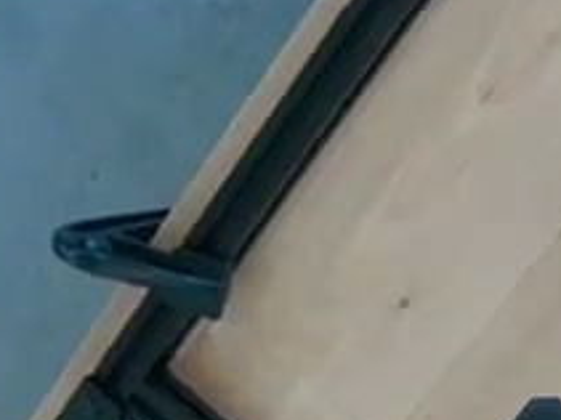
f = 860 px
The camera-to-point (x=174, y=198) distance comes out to 135.7 centimetres.
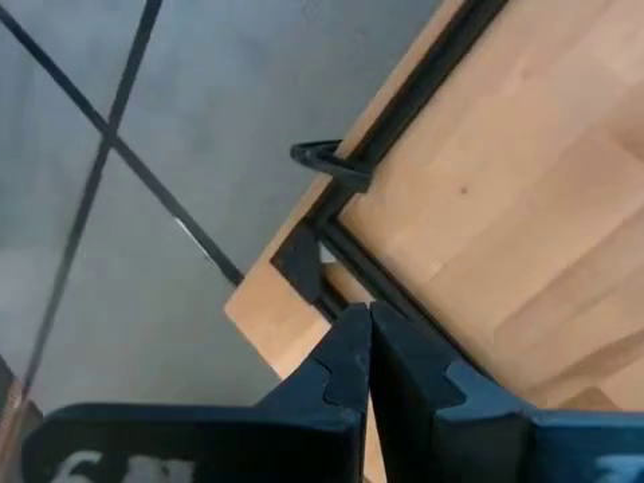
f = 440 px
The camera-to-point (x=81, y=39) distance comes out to 182.7 centimetres.
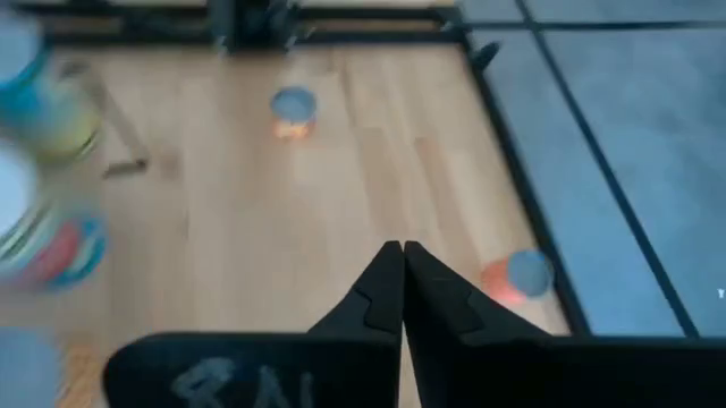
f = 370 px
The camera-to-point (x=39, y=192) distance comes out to 20.9 centimetres.
